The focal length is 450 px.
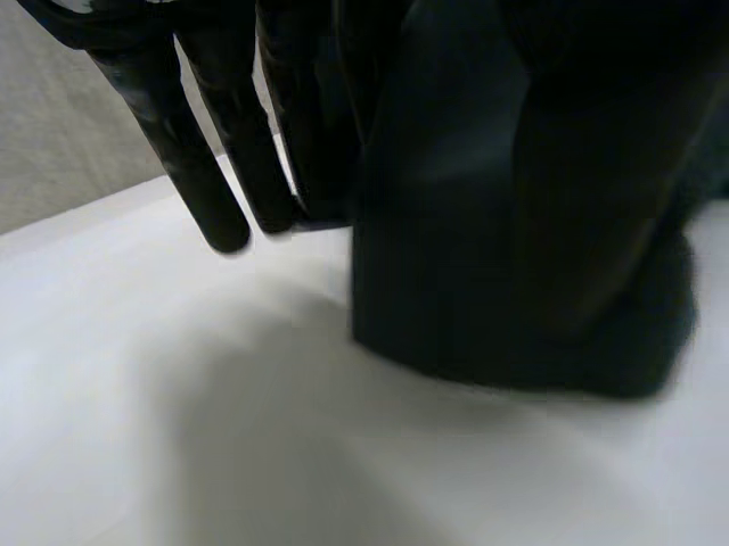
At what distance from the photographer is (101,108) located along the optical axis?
1.801ft

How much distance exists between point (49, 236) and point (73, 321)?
0.253m

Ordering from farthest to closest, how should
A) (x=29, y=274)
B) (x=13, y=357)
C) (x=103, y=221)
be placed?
(x=103, y=221) > (x=29, y=274) > (x=13, y=357)

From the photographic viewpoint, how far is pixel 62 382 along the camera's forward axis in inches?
7.58

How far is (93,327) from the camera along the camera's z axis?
232 millimetres

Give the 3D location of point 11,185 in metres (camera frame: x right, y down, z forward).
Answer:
(-0.409, -0.105, 0.512)

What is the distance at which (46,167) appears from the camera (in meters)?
0.528

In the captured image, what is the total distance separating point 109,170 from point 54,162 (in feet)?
0.196

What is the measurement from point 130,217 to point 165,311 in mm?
233

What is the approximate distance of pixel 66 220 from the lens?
1.616 ft

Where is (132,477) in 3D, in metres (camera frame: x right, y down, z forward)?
(-0.072, 0.063, 0.138)

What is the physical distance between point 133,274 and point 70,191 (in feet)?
1.182

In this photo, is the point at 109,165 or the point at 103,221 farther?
the point at 109,165

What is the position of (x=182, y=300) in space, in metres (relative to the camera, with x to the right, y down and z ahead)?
(-0.095, 0.013, 0.233)

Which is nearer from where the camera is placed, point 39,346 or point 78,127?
point 39,346

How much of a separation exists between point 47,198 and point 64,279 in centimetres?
30.8

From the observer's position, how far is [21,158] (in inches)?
20.12

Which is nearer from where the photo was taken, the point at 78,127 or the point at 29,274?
the point at 29,274

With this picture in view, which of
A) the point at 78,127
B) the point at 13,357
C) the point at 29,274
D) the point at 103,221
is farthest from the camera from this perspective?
the point at 78,127

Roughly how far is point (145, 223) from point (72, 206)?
25.4 centimetres

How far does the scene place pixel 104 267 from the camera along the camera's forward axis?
0.998 feet

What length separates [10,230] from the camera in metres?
0.520

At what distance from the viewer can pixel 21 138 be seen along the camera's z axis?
0.507m
